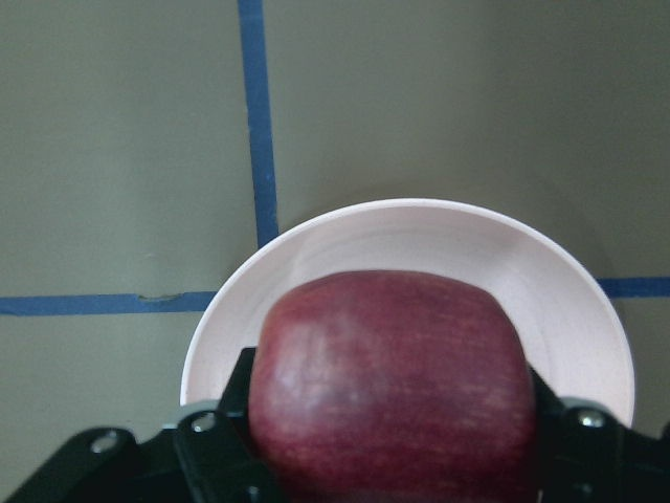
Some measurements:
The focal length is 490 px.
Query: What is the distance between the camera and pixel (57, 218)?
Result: The depth is 0.222 m.
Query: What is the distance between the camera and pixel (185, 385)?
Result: The depth is 0.210 m.
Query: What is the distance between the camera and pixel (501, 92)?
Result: The depth is 0.206 m.
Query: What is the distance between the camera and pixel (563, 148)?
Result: The depth is 0.211 m.
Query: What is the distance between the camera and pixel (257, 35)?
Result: The depth is 0.201 m.
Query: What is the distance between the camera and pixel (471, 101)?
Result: The depth is 0.207 m.
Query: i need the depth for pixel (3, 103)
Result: It's roughly 0.209 m from the lens.
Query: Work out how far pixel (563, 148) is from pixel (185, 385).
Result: Around 0.192 m, point to point.
